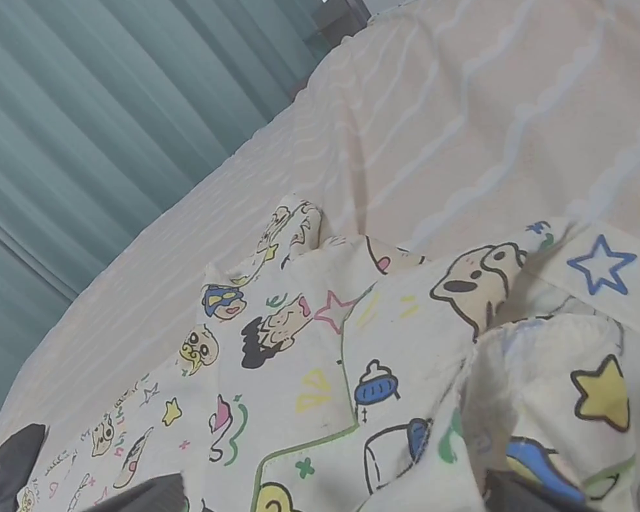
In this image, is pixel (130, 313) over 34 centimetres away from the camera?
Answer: Yes
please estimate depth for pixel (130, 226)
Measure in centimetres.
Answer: Roughly 145.1 centimetres
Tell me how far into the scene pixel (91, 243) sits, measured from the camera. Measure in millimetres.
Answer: Roughly 1411 millimetres
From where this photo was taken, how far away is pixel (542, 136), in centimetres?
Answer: Roughly 19.1 centimetres
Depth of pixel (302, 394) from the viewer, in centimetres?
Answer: Roughly 15.2 centimetres
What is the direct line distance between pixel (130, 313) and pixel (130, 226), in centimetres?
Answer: Roughly 111.8 centimetres
